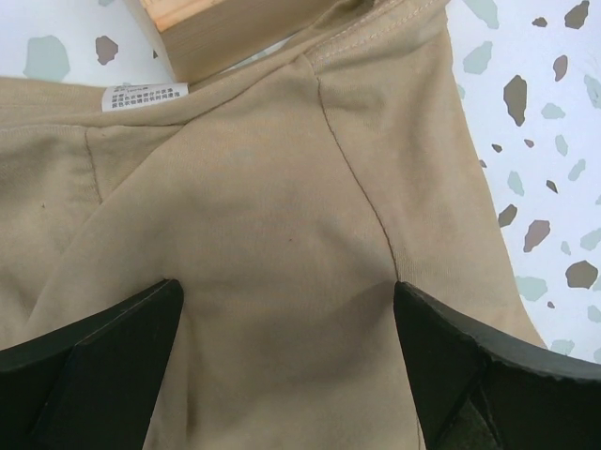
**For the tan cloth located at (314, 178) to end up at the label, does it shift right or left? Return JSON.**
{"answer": "left"}

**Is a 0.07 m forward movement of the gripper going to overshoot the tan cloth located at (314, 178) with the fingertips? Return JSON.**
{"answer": true}

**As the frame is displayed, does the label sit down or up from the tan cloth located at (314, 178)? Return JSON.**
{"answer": "up"}

